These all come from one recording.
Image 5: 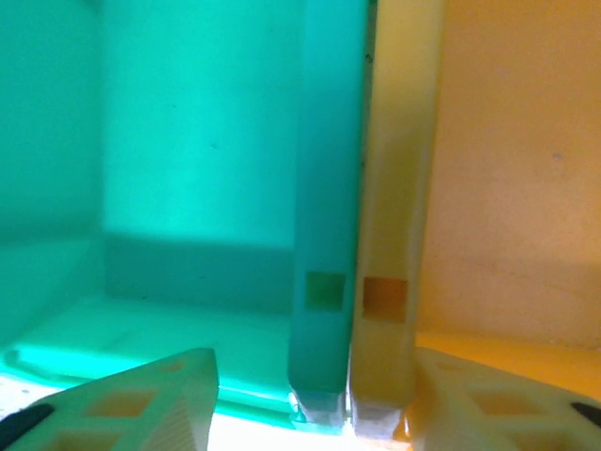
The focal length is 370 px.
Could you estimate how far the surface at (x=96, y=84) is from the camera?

14.7 centimetres

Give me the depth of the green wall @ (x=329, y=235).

6.1 centimetres

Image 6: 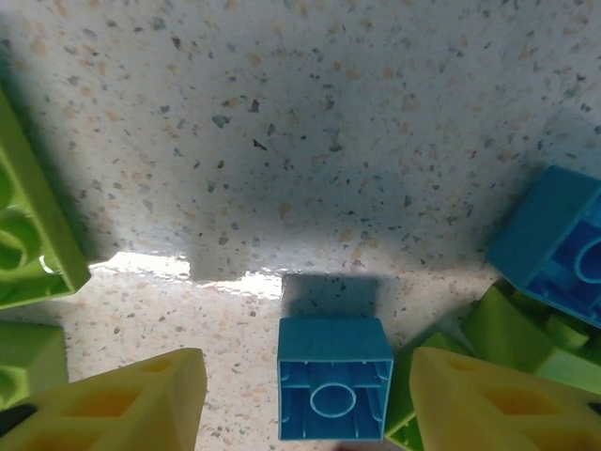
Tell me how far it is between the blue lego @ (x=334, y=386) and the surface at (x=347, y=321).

2.0 centimetres

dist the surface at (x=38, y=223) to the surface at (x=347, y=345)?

9.0 centimetres

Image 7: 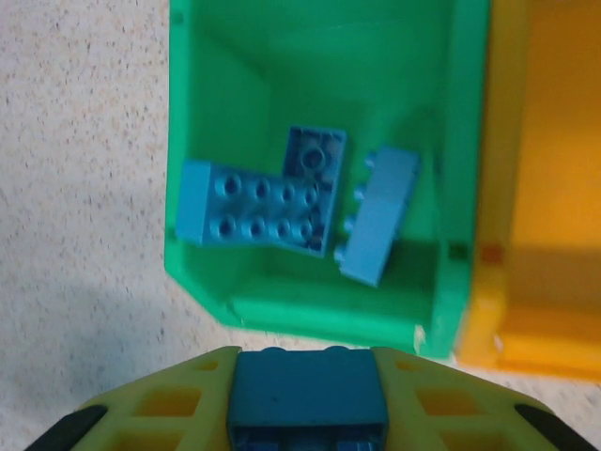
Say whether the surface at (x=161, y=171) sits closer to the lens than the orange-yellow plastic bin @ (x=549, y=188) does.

No

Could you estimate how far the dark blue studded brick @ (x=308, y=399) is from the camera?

6.9 centimetres

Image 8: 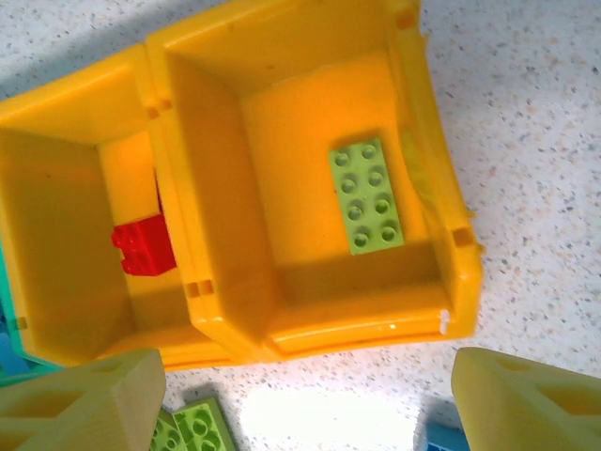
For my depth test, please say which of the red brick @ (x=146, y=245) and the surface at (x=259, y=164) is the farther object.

The surface at (x=259, y=164)

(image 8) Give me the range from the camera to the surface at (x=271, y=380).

25.3 centimetres

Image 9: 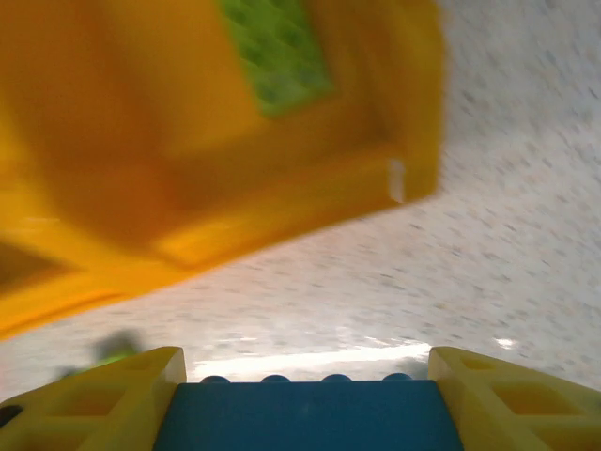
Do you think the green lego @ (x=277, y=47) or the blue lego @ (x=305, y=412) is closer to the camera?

The blue lego

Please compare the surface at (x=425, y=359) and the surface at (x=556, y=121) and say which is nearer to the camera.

The surface at (x=556, y=121)

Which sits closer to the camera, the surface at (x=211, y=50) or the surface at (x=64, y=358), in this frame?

The surface at (x=211, y=50)

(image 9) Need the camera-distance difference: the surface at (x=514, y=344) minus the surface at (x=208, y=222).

4.0 centimetres

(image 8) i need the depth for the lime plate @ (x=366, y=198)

21.5 centimetres

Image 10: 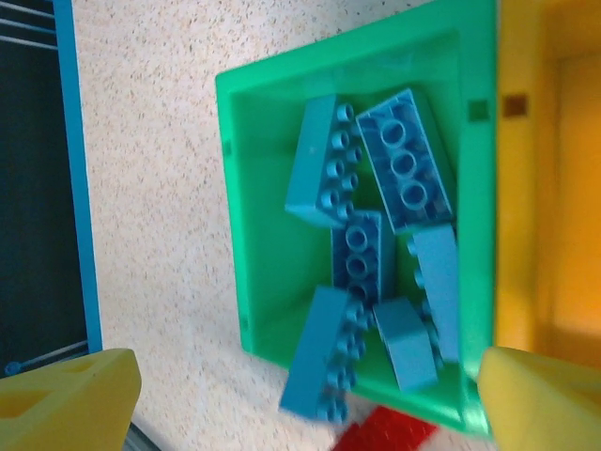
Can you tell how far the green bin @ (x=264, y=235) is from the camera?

18.9 centimetres

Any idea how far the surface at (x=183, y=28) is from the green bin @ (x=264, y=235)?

21.8 centimetres

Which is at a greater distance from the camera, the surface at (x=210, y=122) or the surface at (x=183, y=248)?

The surface at (x=183, y=248)

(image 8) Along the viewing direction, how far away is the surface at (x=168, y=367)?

23.5 centimetres

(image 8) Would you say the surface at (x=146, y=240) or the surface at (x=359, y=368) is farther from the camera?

The surface at (x=359, y=368)

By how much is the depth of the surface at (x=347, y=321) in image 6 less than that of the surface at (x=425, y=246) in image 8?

9.9 centimetres

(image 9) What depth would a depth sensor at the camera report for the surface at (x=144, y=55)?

16.5 centimetres

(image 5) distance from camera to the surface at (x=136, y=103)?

15.0 centimetres

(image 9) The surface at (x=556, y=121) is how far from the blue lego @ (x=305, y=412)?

15.2 centimetres

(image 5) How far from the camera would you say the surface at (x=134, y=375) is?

7.4 centimetres

